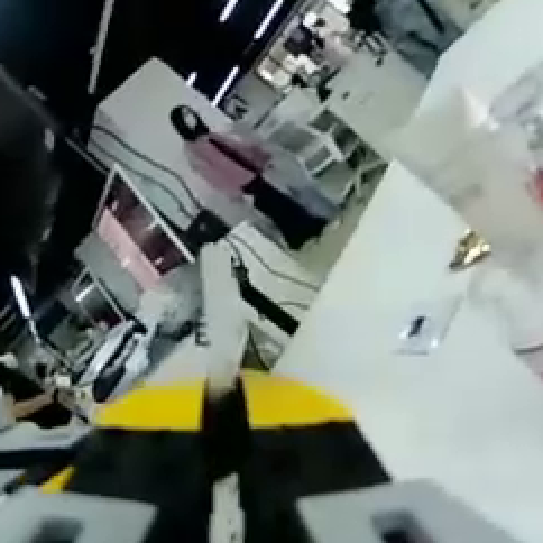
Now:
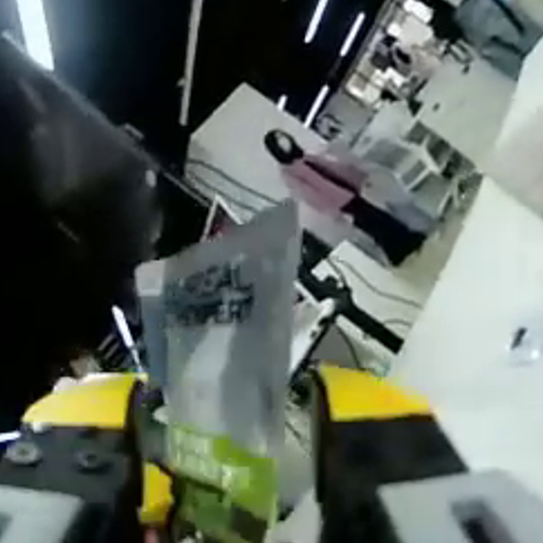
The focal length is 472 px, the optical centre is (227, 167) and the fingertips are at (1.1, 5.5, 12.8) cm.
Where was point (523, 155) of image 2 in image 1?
[434, 135]
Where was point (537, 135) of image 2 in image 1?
[450, 115]
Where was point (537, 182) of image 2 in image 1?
[446, 165]
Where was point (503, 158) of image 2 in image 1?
[413, 137]
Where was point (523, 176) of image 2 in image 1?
[433, 157]
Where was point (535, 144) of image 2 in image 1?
[447, 124]
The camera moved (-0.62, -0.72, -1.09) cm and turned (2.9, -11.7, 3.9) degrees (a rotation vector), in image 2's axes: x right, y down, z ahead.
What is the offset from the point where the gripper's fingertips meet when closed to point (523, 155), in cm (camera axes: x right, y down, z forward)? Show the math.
Same point in image 1: (434, 135)
Lens distortion: too large to triangulate
Estimated depth ≈ 19.1 cm
Right of the camera ≈ 14.0 cm
Down from the camera ≈ -0.5 cm
From the fingertips = (right, down, depth) - fingertips = (14.0, -0.5, 19.1) - (1.1, 5.5, 12.8) = (12.9, -6.0, 6.3) cm
Between the fingers? no
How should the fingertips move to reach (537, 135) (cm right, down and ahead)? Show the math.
Same point in image 1: (450, 115)
Lens distortion: too large to triangulate
Estimated depth ≈ 18.1 cm
Right of the camera ≈ 14.2 cm
Down from the camera ≈ -1.4 cm
From the fingertips = (right, down, depth) - fingertips = (14.2, -1.4, 18.1) - (1.1, 5.5, 12.8) = (13.1, -6.9, 5.3) cm
Between the fingers? no
